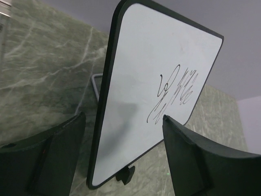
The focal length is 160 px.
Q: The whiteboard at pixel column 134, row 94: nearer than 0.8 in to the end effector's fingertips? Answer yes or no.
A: no
